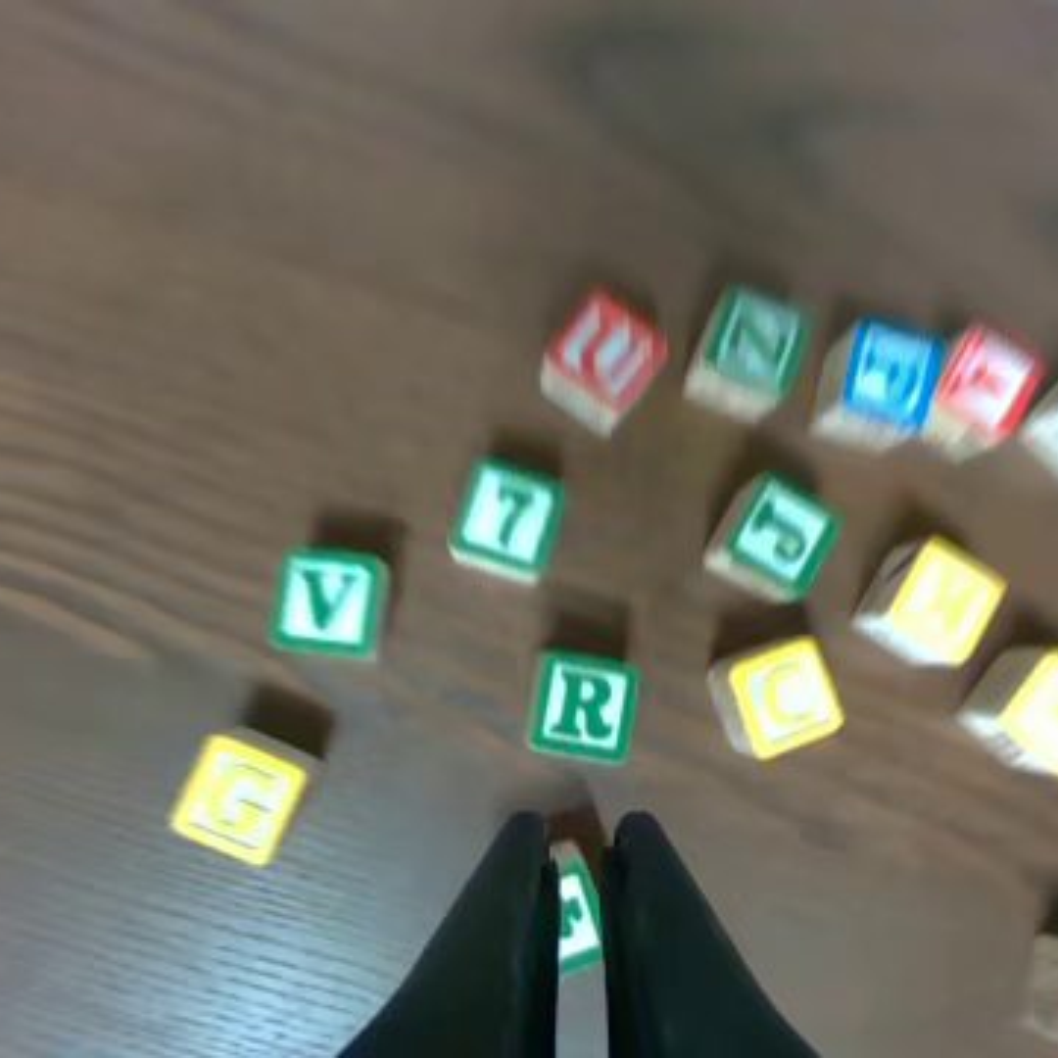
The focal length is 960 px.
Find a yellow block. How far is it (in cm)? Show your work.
Pixel: (248, 783)
Edge pixels: (217, 848), (262, 749)
Apparent span = sqrt((262 - 217)**2 + (848 - 749)**2) = 109 px
True span ~ 3.1 cm
Distance from the camera = focal length * true span / apparent span = 960 * 3.1 / 109 = 27.3 cm
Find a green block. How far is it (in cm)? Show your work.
Pixel: (333, 586)
Edge pixels: (324, 655), (335, 549)
Apparent span = sqrt((335 - 324)**2 + (655 - 549)**2) = 107 px
True span ~ 3.2 cm
Distance from the camera = focal length * true span / apparent span = 960 * 3.2 / 107 = 28.7 cm
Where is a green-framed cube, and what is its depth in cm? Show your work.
Pixel: (509, 524)
Edge pixels: (492, 570), (525, 473)
Apparent span = sqrt((525 - 492)**2 + (570 - 473)**2) = 102 px
True span ~ 3.2 cm
Distance from the camera = focal length * true span / apparent span = 960 * 3.2 / 102 = 30.1 cm
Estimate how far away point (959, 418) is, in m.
0.32
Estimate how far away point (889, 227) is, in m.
0.35
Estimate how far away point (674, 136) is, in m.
0.35
